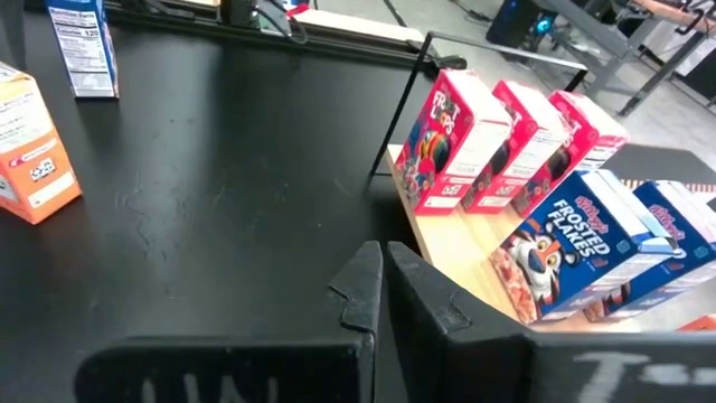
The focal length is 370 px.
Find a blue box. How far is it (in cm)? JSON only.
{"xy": [590, 240], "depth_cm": 26.0}
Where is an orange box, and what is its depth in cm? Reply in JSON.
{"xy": [38, 180], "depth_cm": 27.9}
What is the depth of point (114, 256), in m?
0.298
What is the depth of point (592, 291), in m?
0.271
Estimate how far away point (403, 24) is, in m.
3.199
